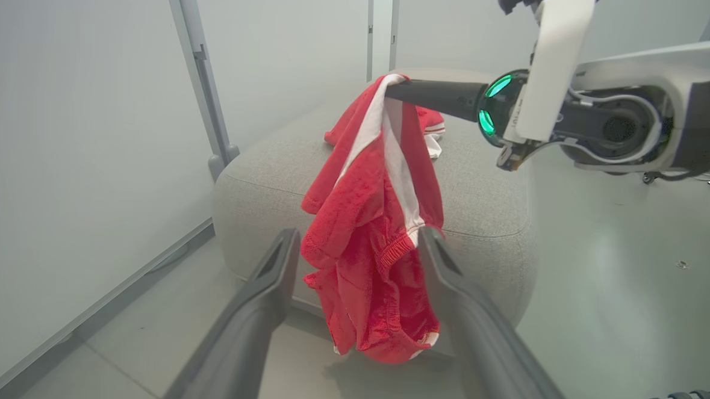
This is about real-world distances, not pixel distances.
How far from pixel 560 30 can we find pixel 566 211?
111.4 cm

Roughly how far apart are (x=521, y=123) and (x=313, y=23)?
1.19 metres

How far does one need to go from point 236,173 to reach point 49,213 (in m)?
0.35

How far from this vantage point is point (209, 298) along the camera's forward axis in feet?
2.38

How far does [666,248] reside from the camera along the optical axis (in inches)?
33.71

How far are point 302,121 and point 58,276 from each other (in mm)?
576

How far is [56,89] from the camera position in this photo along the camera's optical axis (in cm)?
49.9

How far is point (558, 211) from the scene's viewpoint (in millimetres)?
1027

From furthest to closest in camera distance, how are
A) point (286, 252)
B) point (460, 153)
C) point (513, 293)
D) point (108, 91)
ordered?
point (108, 91)
point (460, 153)
point (513, 293)
point (286, 252)

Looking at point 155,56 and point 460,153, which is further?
point 155,56

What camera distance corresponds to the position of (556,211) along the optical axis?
3.371 feet

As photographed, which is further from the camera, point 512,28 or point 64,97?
point 512,28

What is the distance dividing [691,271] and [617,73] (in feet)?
3.51

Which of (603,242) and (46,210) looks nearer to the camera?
(46,210)

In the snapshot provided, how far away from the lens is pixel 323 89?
1336 millimetres

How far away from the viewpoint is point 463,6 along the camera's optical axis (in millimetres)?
1347

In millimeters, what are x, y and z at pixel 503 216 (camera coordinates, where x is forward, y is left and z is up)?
(401, -207, -24)

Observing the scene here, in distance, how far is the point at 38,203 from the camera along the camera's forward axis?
0.50 m

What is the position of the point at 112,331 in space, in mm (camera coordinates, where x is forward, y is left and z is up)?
(647, 554, -301)

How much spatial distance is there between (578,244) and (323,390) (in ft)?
2.83

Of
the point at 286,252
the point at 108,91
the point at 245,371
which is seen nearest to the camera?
the point at 245,371

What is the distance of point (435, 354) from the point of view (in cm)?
58.7

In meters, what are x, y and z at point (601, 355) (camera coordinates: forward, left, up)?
(0.575, -0.530, -0.334)
